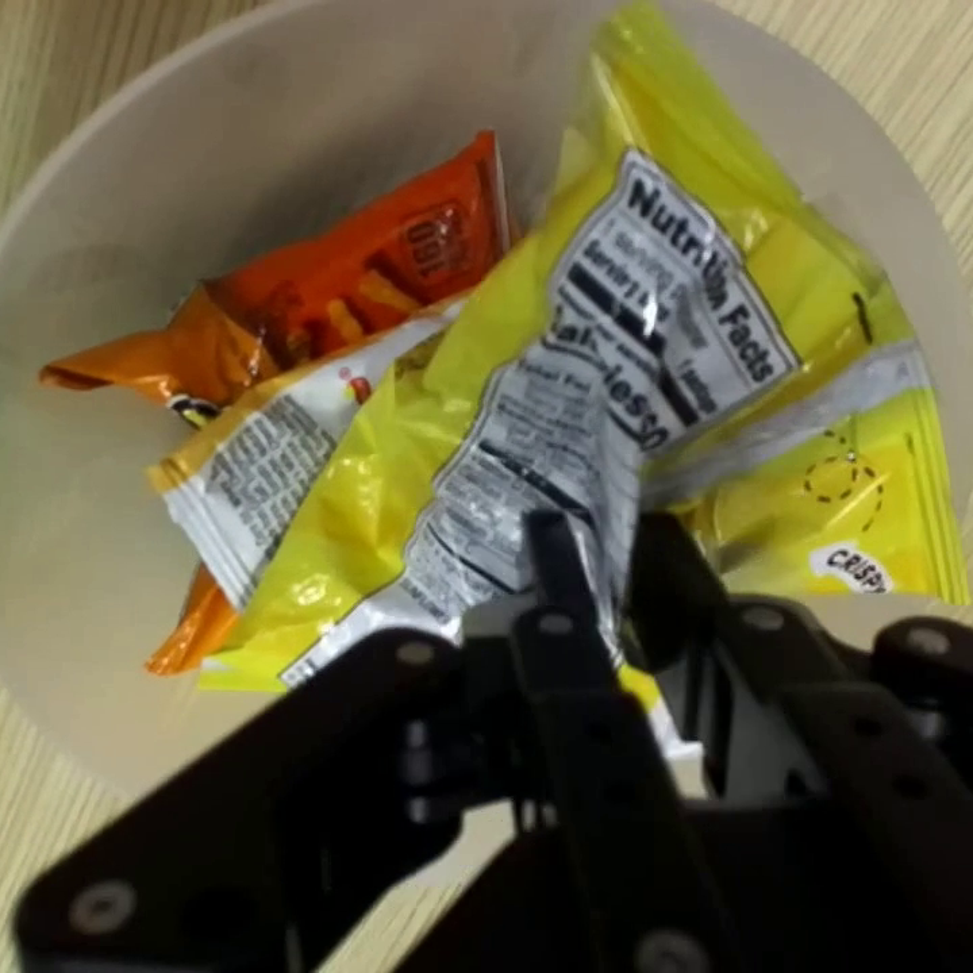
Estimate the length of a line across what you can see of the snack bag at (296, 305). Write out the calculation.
Physical span: about 8.3 cm
Edge pixels: (138, 390), (503, 195)
Span in pixels = sqrt((503 - 138)^2 + (390 - 195)^2) = 414 px
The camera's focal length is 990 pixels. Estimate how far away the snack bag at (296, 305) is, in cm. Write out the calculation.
Depth = focal length * physical span / span in pixels = 990 * 8.3 / 414 = 19.8 cm
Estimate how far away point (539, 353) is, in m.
0.156
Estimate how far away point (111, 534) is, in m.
0.218
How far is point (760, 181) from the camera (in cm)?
15.0
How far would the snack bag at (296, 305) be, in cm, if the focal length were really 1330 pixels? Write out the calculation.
Depth = focal length * physical span / span in pixels = 1330 * 8.3 / 414 = 26.7 cm
